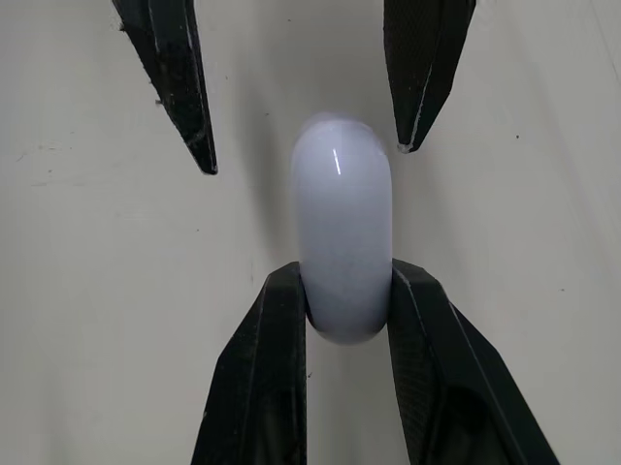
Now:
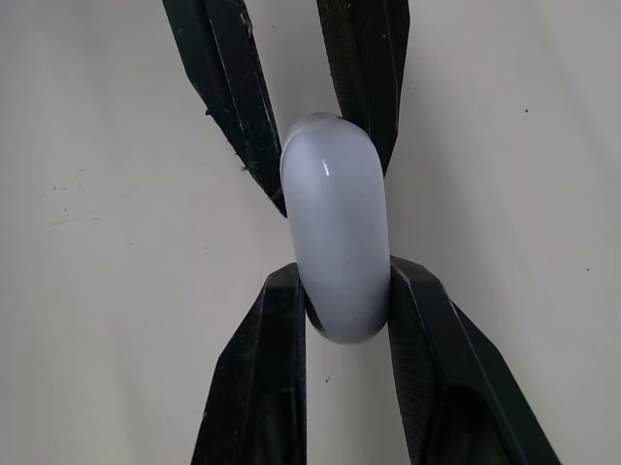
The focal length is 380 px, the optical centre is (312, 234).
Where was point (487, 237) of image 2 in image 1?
[471, 241]
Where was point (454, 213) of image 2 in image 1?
[442, 214]
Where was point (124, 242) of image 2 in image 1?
[101, 200]
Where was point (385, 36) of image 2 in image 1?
moved
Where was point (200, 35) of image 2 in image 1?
moved
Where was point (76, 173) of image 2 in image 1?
[57, 122]
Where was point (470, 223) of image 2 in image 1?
[456, 225]
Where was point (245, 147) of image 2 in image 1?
moved
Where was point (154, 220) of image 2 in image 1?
[138, 181]
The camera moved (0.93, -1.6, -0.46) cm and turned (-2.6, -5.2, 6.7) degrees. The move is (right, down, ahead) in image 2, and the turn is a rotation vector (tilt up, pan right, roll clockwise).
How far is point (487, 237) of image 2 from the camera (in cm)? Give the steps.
Same point in image 1: (471, 241)
Lens distortion: small
Corrected for the turn = (471, 241) rotated by (2.6, 5.2, -6.7) degrees = (512, 202)
Disparity in y = 202 − 237 = -35 px
Pixels from centre = 202 − 234 = -32 px
Depth = (focal length × move down − pixels from centre × move ahead) ÷ disparity = (380 × (-1.6) − (-32) × (-0.46)) ÷ (-35) = (-608 − 14.72) ÷ (-35) = -622.72 ÷ (-35) = 17.8 cm
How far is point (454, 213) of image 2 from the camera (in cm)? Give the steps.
Same point in image 1: (442, 214)
Lens distortion: small
Corrected for the turn = (442, 214) rotated by (2.6, 5.2, -6.7) degrees = (478, 178)
Disparity in y = 178 − 213 = -35 px
Pixels from centre = 178 − 234 = -56 px
Depth = (focal length × move down − pixels from centre × move ahead) ÷ disparity = (380 × (-1.6) − (-56) × (-0.46)) ÷ (-35) = (-608 − 25.76) ÷ (-35) = -633.76 ÷ (-35) = 18.1 cm
